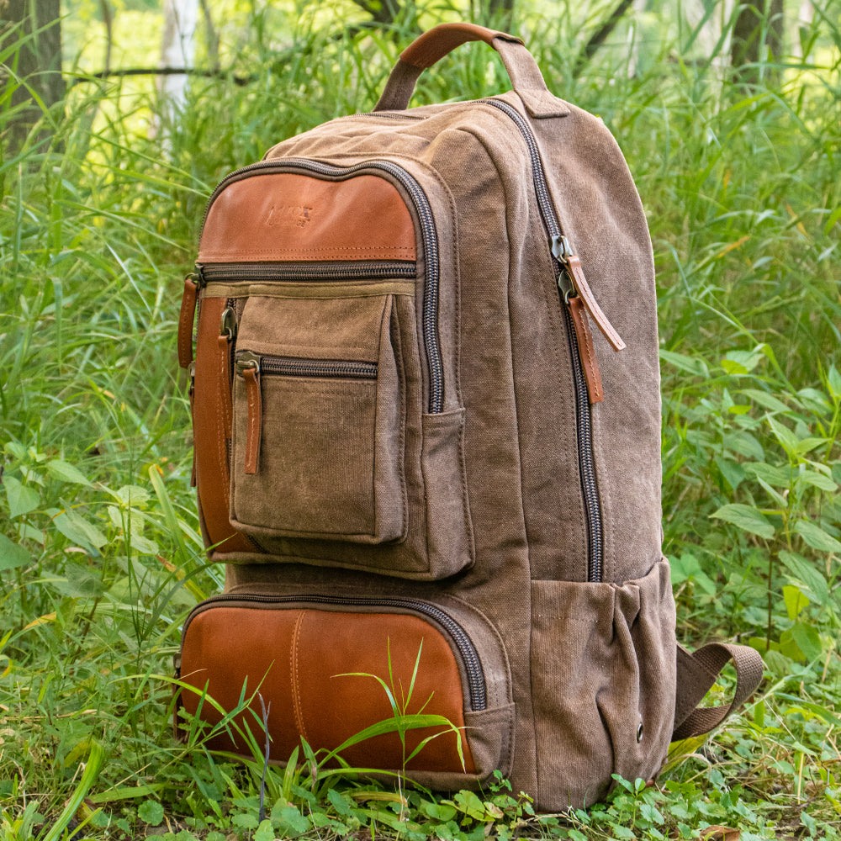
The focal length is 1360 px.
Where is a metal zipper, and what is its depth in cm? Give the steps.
Location: (572, 338)
Edge pixels: (511, 106), (599, 580)
Span in pixels = √((599 - 511)² + (580 - 106)²) = 482 px
True span ≈ 30.8 cm
Depth = focal length · true span / span in pixels = 1360 · 30.8 / 482 = 86.9 cm
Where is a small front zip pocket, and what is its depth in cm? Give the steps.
Location: (345, 674)
Edge pixels: (181, 649), (511, 705)
Span in pixels = √((511 - 181)² + (705 - 649)²) = 335 px
True span ≈ 21.2 cm
Depth = focal length · true span / span in pixels = 1360 · 21.2 / 335 = 86.1 cm
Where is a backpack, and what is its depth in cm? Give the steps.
Location: (436, 453)
Edge pixels: (406, 53), (471, 783)
Span in pixels = √((471 - 406)² + (783 - 53)²) = 733 px
True span ≈ 46.6 cm
Depth = focal length · true span / span in pixels = 1360 · 46.6 / 733 = 86.5 cm
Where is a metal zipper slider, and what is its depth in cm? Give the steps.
Location: (581, 289)
Edge pixels: (552, 238), (617, 350)
Span in pixels = √((617 - 552)² + (350 - 238)²) = 129 px
True span ≈ 8.2 cm
Depth = focal length · true span / span in pixels = 1360 · 8.2 / 129 = 86.4 cm
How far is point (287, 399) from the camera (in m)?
0.861
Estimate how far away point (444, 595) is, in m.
0.874
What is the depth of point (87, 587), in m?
0.971
